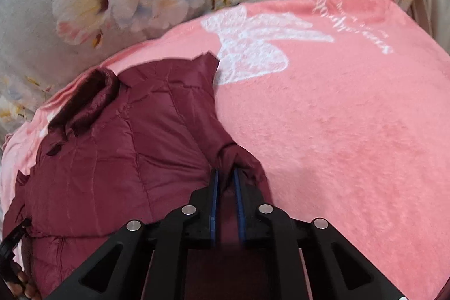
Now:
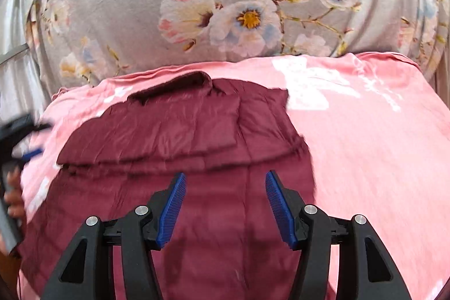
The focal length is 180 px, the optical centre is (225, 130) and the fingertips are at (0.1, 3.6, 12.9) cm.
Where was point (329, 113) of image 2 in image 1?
[293, 75]
